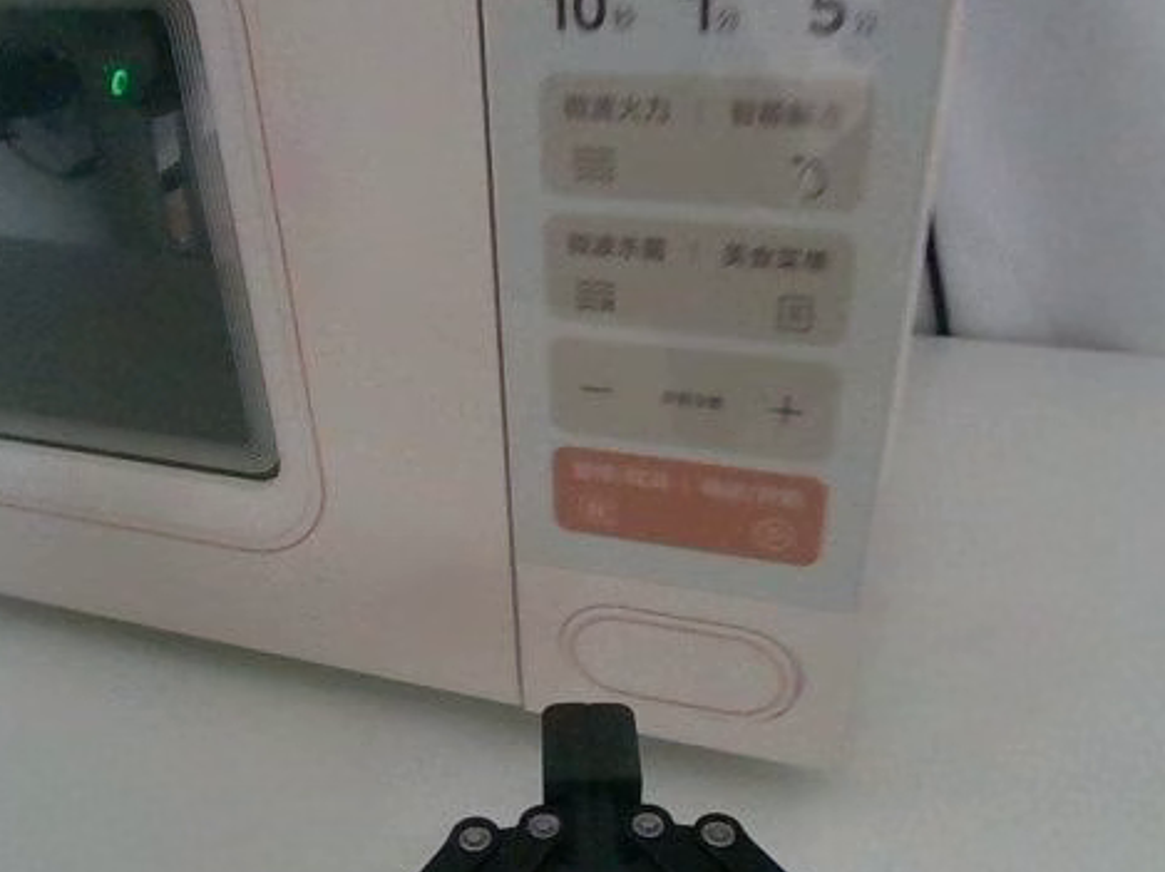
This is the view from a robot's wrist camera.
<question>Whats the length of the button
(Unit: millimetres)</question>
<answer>59 millimetres</answer>
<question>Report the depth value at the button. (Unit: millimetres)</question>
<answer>235 millimetres</answer>
